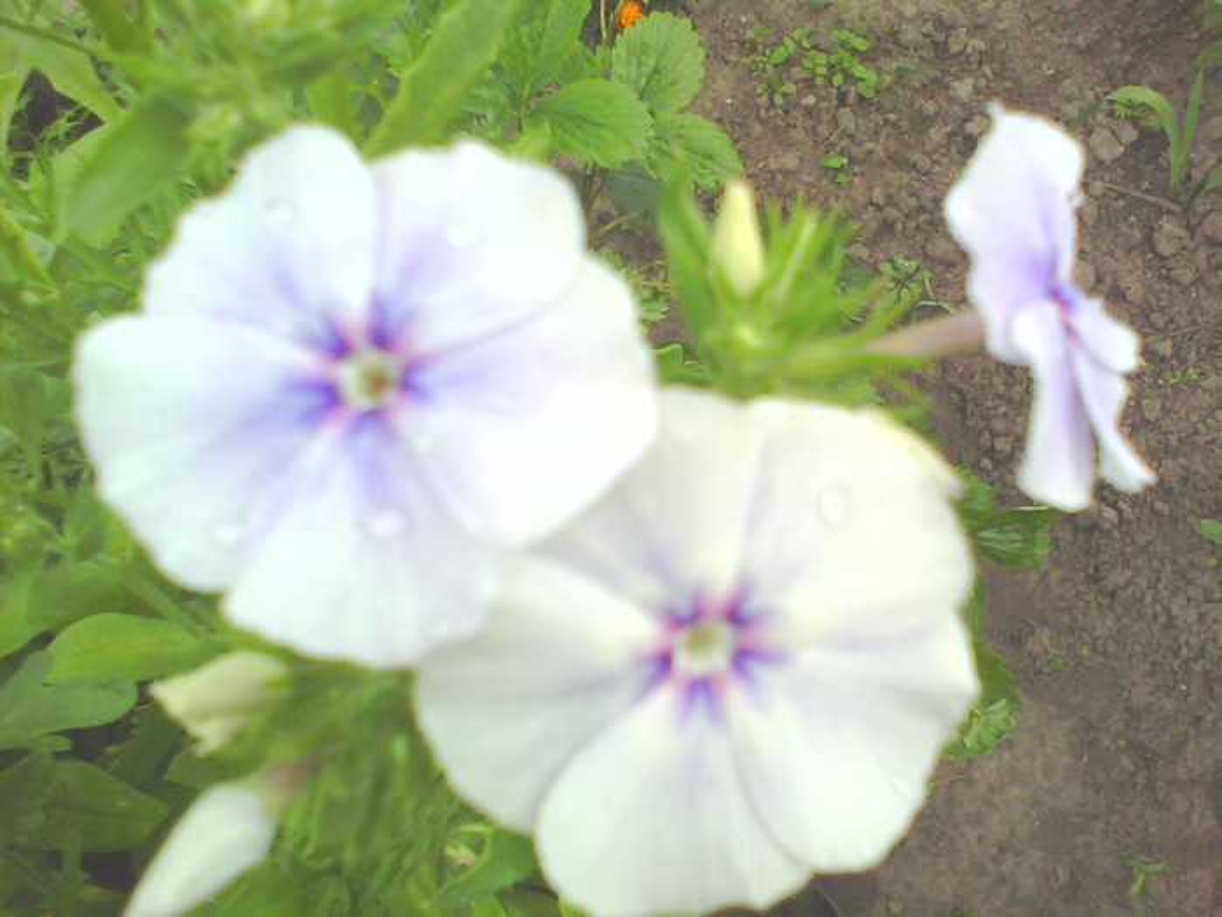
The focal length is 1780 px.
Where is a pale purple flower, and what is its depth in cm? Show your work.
Location: (363, 388)
Endpoints: (117, 509), (610, 273)
Size in pixels = √((610 − 117)² + (509 − 273)²) = 547 px
Real size ≈ 3.0 cm
Depth = focal length × real size ÷ size in pixels = 1780 × 3.0 ÷ 547 = 9.8 cm
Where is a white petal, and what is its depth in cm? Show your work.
Location: (540, 411)
Endpoints: (449, 502), (634, 317)
Size in pixels = √((634 − 449)² + (502 − 317)²) = 262 px
Real size ≈ 1.4 cm
Depth = focal length × real size ÷ size in pixels = 1780 × 1.4 ÷ 262 = 9.5 cm
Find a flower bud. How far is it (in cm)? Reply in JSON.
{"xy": [220, 696], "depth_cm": 10.5}
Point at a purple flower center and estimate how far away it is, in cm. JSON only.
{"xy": [709, 652], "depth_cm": 10.7}
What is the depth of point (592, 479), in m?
0.10
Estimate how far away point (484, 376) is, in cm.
10.0
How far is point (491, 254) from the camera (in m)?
0.10
